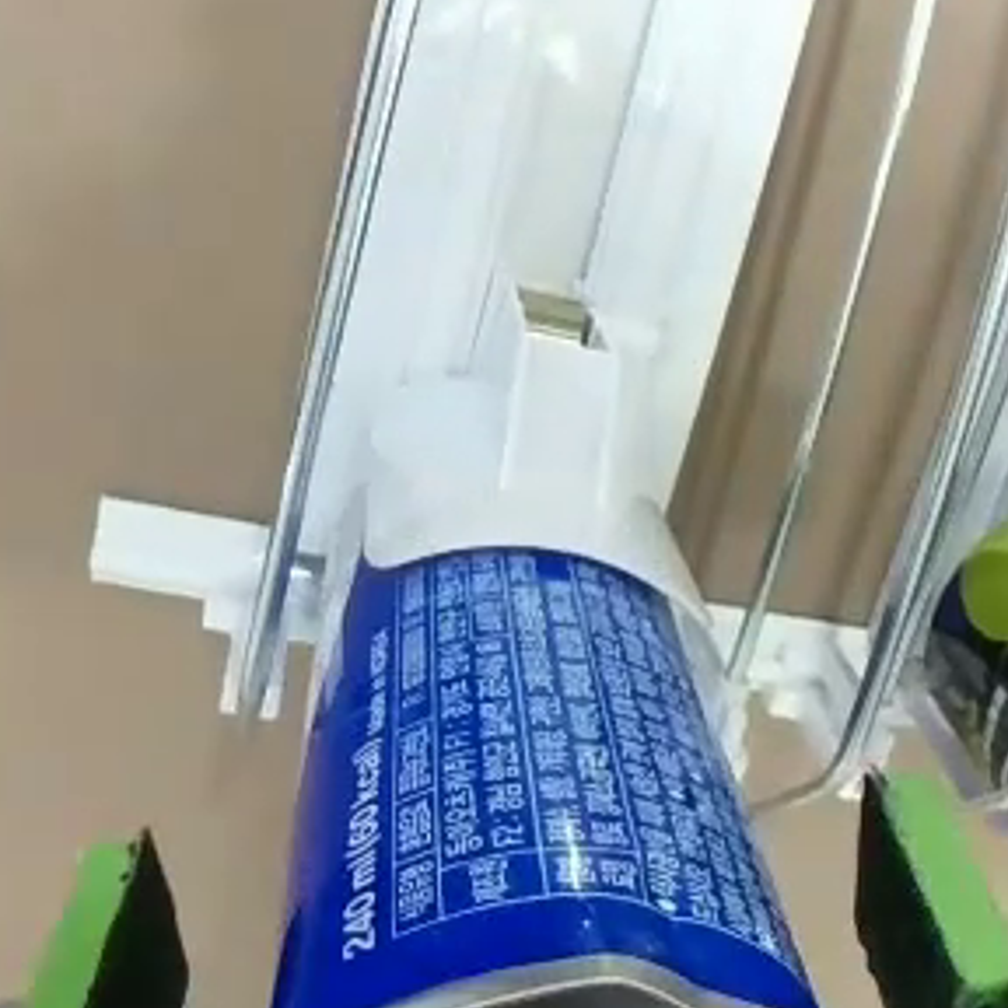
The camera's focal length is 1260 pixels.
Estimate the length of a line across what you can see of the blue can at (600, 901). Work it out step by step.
Real size ≈ 4.7 cm
Edge pixels: (288, 901), (778, 901)
Size in pixels = 778 - 288 = 490 px
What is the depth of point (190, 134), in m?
0.20
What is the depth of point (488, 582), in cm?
15.3
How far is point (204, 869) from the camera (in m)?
0.26
